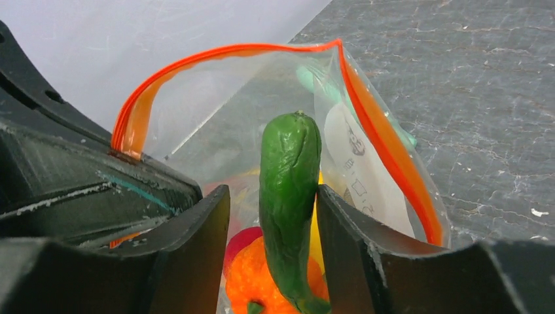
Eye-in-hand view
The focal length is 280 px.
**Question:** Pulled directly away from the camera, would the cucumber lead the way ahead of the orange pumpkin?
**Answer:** no

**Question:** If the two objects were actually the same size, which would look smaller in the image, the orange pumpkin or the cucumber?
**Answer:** the orange pumpkin

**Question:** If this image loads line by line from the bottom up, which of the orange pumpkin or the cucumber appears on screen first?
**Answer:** the orange pumpkin

